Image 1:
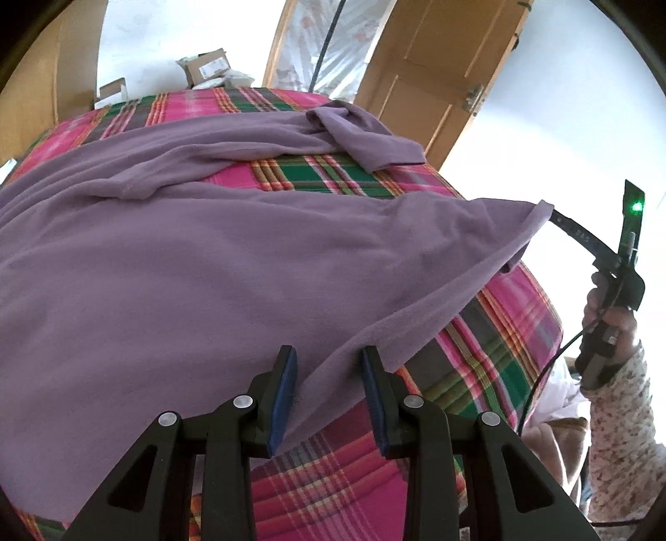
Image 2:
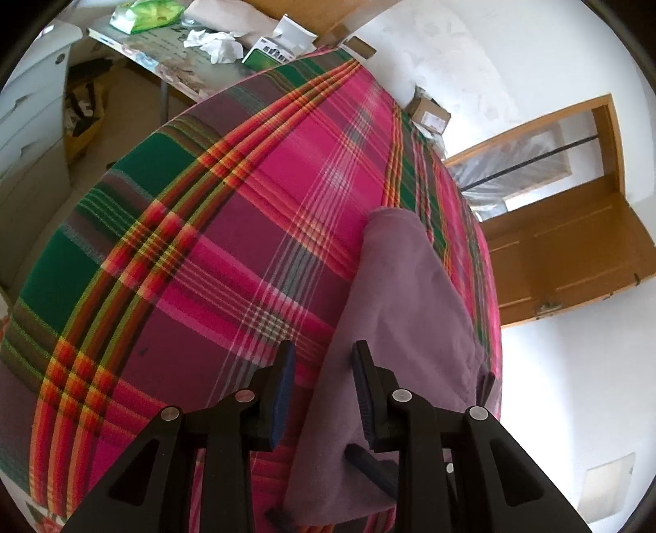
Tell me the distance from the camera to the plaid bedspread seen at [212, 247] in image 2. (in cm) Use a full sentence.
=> From the lens, the plaid bedspread seen at [212, 247] in image 2 is about 12.0 cm away.
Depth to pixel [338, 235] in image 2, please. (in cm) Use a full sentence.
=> The depth of pixel [338, 235] in image 2 is 19.0 cm.
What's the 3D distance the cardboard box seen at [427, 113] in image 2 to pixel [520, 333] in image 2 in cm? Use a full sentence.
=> Pixel [520, 333] in image 2 lies at a distance from the cardboard box seen at [427, 113] in image 2 of about 154.7 cm.
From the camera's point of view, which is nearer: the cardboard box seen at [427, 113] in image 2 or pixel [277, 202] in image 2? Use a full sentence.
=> The cardboard box seen at [427, 113] in image 2 and pixel [277, 202] in image 2 differ in depth, and the closer of them is pixel [277, 202] in image 2.
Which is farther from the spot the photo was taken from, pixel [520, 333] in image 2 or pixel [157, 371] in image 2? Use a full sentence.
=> Between pixel [520, 333] in image 2 and pixel [157, 371] in image 2, the greater distance from the camera belongs to pixel [520, 333] in image 2.
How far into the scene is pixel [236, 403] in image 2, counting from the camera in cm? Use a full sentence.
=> The camera depth at pixel [236, 403] in image 2 is 7.3 cm.
